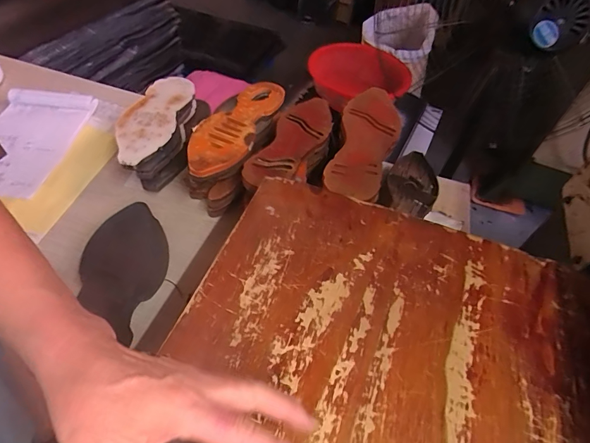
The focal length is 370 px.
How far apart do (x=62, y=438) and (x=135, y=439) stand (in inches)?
1.54

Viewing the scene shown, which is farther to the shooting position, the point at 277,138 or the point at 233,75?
the point at 233,75

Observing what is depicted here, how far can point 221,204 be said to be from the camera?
2.192 feet

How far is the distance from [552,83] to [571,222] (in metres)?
0.95

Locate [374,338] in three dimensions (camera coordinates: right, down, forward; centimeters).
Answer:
(8.0, 11.8, 37.4)

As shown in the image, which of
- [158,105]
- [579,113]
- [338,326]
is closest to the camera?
[338,326]

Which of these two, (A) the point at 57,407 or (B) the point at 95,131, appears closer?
(A) the point at 57,407

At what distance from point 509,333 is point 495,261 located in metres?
0.09

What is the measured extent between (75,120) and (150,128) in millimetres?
273

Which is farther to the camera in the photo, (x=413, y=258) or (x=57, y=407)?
(x=413, y=258)

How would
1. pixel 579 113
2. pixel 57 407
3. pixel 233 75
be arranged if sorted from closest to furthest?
pixel 57 407 < pixel 579 113 < pixel 233 75

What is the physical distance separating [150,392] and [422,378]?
247mm

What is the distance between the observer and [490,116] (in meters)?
1.47

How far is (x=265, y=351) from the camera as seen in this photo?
0.36m

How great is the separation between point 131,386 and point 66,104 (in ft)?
2.71

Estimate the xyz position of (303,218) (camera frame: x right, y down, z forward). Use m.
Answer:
(0.010, -0.004, 0.467)

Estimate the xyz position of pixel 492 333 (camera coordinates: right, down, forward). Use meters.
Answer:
(0.205, 0.116, 0.386)

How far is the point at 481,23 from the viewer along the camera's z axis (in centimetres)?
95.4

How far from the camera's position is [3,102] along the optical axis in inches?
33.58

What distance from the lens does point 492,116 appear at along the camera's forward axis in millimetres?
1465

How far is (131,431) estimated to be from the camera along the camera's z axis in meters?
0.22

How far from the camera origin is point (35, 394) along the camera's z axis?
0.930 feet

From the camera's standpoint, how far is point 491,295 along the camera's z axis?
414mm
